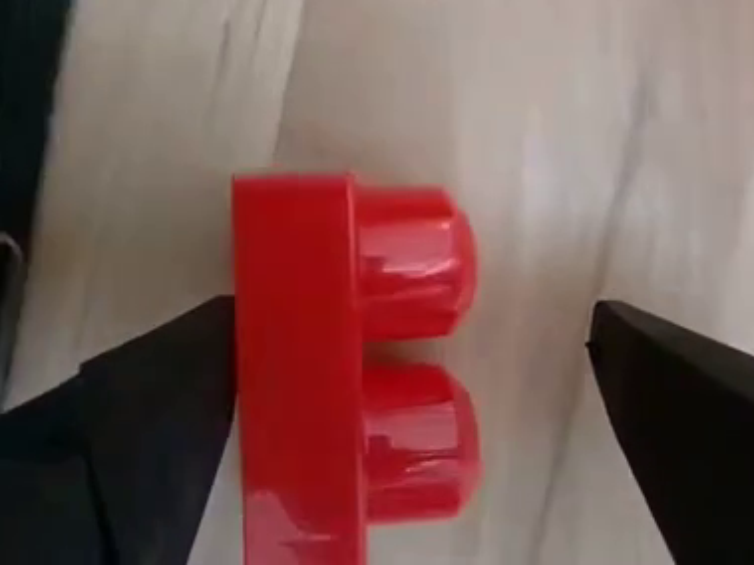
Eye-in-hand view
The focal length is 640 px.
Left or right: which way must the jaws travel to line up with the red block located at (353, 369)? left
